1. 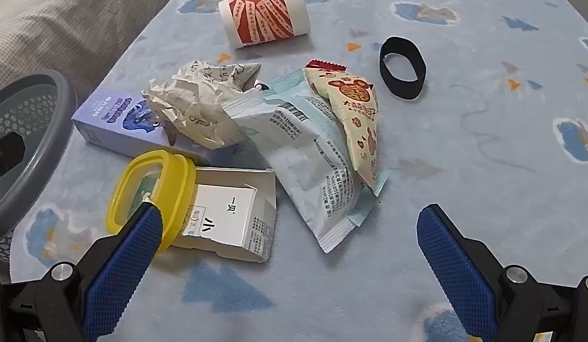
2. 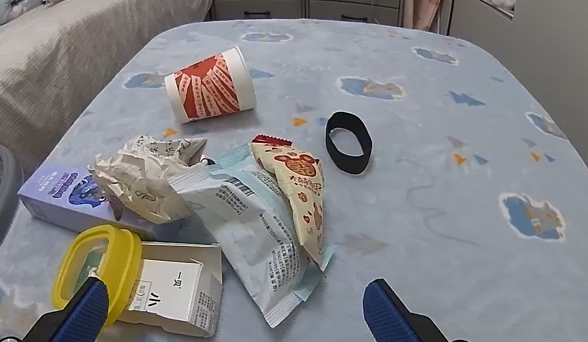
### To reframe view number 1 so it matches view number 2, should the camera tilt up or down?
up

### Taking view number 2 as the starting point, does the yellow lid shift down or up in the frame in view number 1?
up

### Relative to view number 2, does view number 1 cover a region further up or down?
down

